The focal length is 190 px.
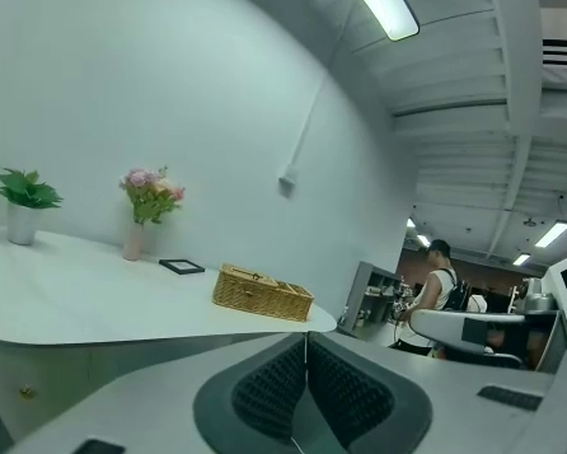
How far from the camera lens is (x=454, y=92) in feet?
3.93

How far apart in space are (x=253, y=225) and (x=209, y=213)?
9.62 inches

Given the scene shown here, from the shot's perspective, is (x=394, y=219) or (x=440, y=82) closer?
(x=440, y=82)

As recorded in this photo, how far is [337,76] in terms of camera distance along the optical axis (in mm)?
1259

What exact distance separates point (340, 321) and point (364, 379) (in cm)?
182.6

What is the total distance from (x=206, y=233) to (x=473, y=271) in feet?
22.81

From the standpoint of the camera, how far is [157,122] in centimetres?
69.9

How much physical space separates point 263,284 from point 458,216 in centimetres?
494.7

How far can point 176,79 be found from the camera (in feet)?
2.31

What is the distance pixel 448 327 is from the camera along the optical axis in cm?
11.4

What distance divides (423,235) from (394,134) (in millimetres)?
3605

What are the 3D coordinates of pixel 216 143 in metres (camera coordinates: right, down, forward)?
(-0.317, -0.394, 0.862)

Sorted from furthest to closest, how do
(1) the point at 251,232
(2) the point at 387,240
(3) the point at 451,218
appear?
(3) the point at 451,218
(2) the point at 387,240
(1) the point at 251,232

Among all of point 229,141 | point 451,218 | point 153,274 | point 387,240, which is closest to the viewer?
point 153,274

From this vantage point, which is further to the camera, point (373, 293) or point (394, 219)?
point (394, 219)

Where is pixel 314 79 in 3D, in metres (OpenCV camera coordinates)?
(0.188, -1.017, 1.140)

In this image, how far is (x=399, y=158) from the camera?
200.6 centimetres

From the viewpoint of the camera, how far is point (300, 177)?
1.17m

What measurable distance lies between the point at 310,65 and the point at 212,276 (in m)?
1.43

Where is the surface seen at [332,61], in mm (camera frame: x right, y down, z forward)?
(339, -1285, 1208)

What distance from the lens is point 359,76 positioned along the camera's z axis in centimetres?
140.8

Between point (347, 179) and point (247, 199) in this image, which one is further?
point (347, 179)

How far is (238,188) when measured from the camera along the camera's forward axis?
955 millimetres
